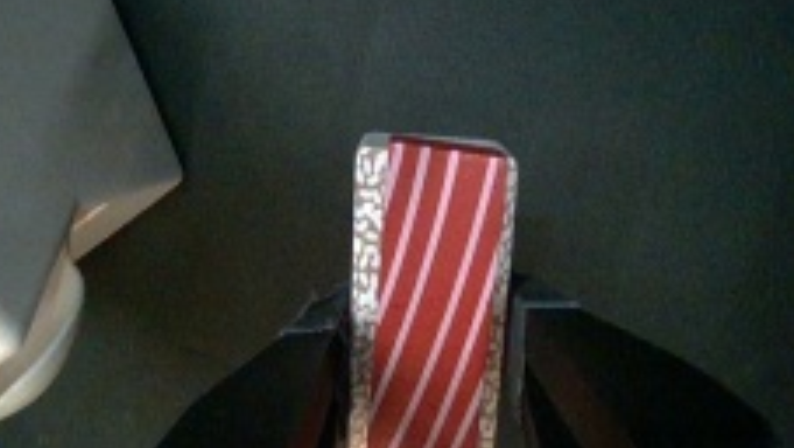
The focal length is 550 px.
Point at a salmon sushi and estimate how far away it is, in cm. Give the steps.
Pixel: (435, 404)
Edge pixels: (355, 350), (502, 358)
Size in pixels = √((502 - 355)² + (358 - 350)²) = 147 px
Real size ≈ 3.3 cm
Distance from the camera = focal length · real size / size in pixels = 550 · 3.3 / 147 = 12.3 cm
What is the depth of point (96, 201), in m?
0.16
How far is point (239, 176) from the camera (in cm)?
20.5
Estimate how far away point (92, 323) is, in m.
0.22
